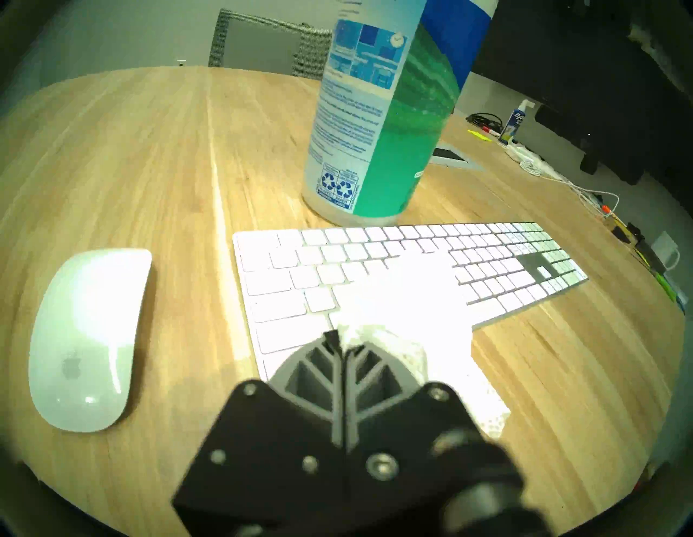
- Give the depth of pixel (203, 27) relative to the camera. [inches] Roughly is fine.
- I'd say 65 in.
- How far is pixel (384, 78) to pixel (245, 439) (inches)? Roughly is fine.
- approx 8 in
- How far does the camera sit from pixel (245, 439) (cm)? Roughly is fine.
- Maybe 6 cm.
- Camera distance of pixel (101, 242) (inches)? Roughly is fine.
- I'd say 6 in.
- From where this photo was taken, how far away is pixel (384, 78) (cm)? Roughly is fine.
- The camera is 16 cm from pixel (384, 78).
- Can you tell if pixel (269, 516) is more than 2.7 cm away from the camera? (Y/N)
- Y
